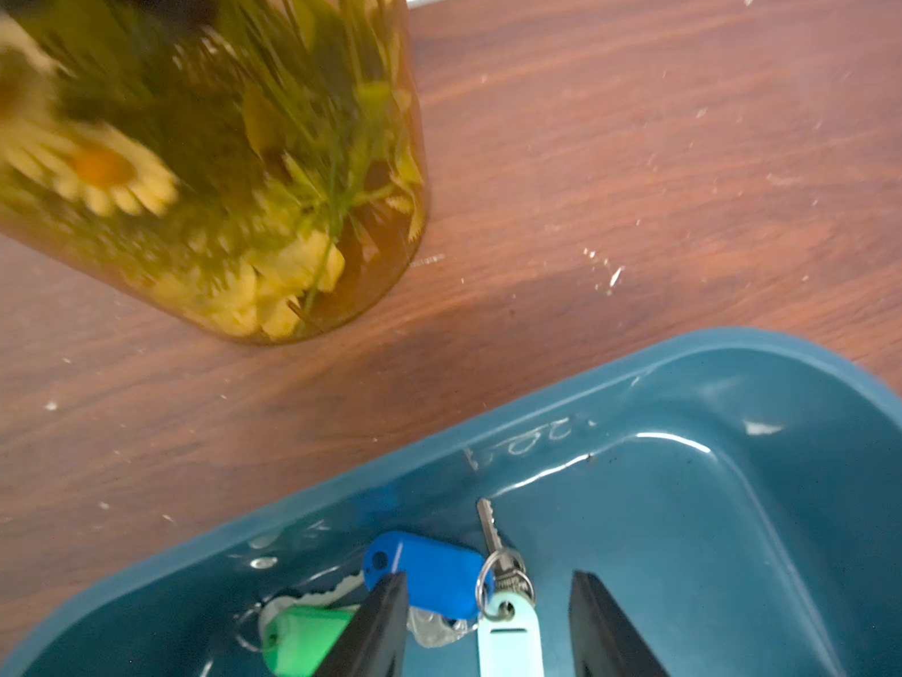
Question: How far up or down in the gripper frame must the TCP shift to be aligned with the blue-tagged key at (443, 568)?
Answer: 3.7 centimeters down

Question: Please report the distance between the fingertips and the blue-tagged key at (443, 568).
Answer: 4.8 centimeters

